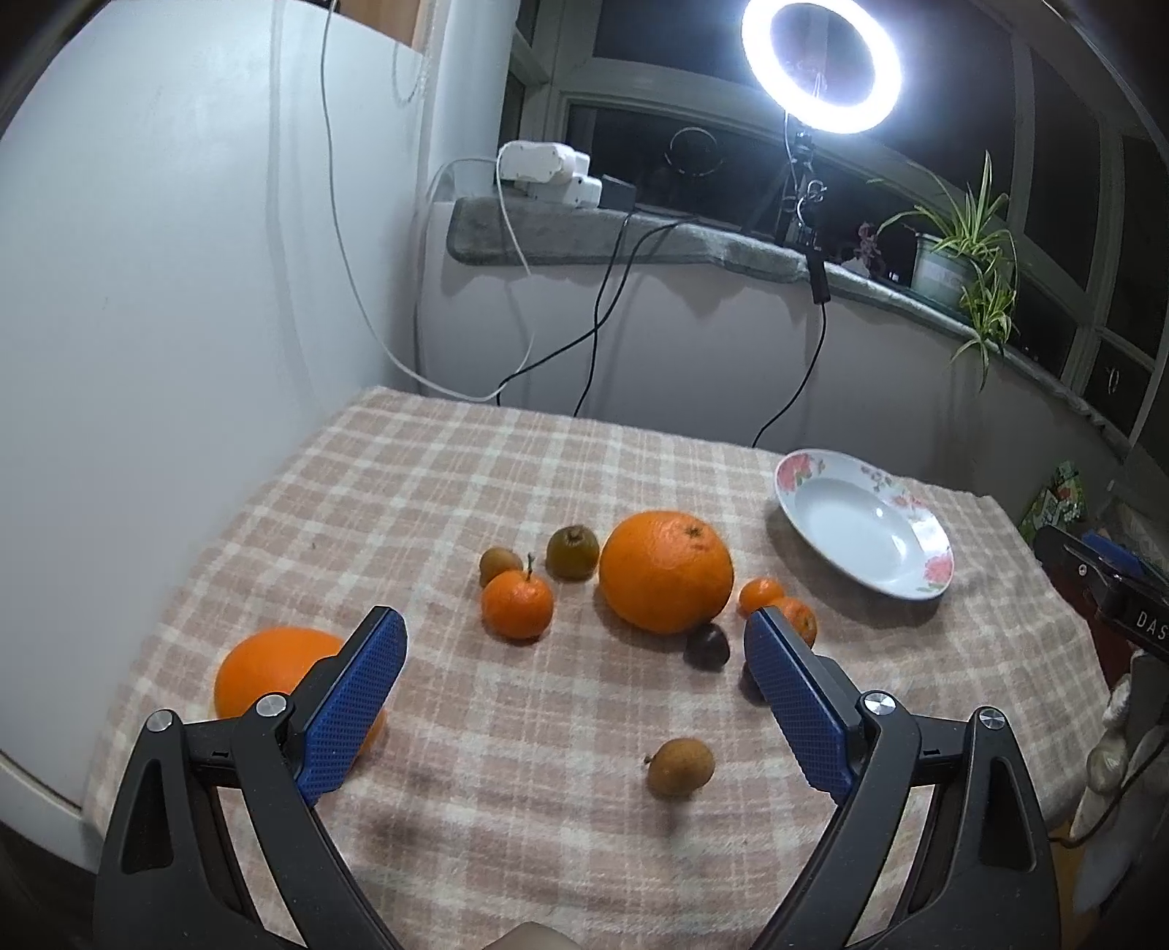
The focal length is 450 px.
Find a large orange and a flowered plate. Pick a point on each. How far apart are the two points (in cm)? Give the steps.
Large orange: at (667, 572), depth ≈ 21.5 cm
Flowered plate: at (850, 509), depth ≈ 35.3 cm
Gap in the image plane ≈ 20.4 cm
Depth gap = 35.3 − 21.5 = 13.8 cm
Straight-line distance = √(gap in the image plane² + depth gap²) = √(20.4² + 13.8²) = 24.6 cm
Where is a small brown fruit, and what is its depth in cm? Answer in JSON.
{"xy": [684, 763], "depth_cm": 15.5}
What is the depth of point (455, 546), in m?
0.278
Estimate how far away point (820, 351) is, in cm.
51.1
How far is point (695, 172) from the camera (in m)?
1.002
